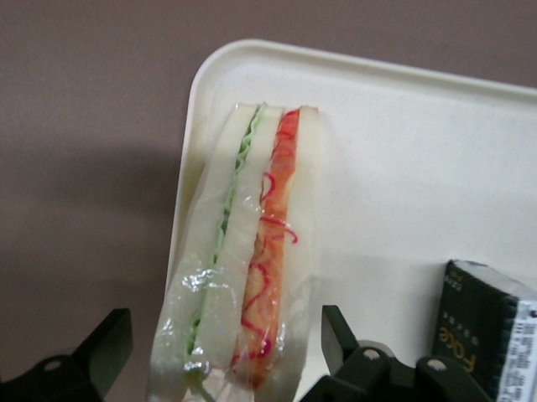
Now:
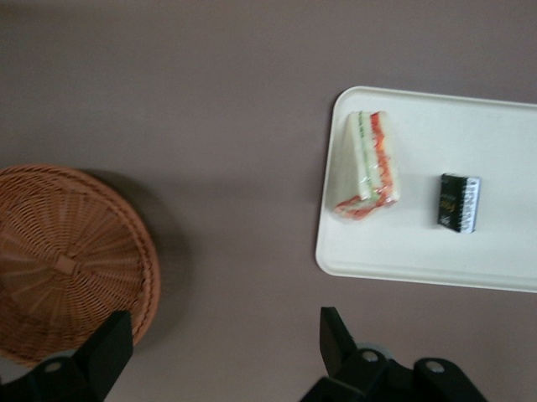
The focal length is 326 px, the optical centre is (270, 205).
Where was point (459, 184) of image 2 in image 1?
[494, 309]
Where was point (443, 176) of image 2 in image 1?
[449, 267]
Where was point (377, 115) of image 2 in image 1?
[296, 114]
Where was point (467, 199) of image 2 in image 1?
[515, 354]
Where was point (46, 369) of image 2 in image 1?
on the gripper
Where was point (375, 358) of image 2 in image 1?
on the gripper
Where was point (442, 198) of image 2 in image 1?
[445, 323]
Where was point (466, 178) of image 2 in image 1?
[514, 300]
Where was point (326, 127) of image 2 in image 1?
[181, 136]
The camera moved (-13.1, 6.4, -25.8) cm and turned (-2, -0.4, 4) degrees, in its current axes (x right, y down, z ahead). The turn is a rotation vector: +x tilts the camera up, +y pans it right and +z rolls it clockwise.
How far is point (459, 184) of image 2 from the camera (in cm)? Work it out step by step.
In image 1: (494, 309)
Lens distortion: small
With the camera's turn undone = (494, 309) rotated by (2, 0.4, -4) degrees = (501, 281)
Disparity in y = 281 − 184 = 97 px
Pixels from centre = 281 − 205 = 76 px
Depth = (focal length × move down − pixels from centre × move ahead) ÷ disparity = (326 × 6.4 − 76 × (-25.8)) ÷ 97 = (2086.4 − (-1960.8)) ÷ 97 = 4047.2 ÷ 97 = 41.7 cm
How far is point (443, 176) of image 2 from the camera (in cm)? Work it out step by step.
In image 1: (449, 267)
Lens distortion: small
With the camera's turn undone = (449, 267) rotated by (2, 0.4, -4) degrees = (454, 243)
Disparity in y = 243 − 176 = 67 px
Pixels from centre = 243 − 205 = 38 px
Depth = (focal length × move down − pixels from centre × move ahead) ÷ disparity = (326 × 6.4 − 38 × (-25.8)) ÷ 67 = (2086.4 − (-980.4)) ÷ 67 = 3066.8 ÷ 67 = 45.8 cm
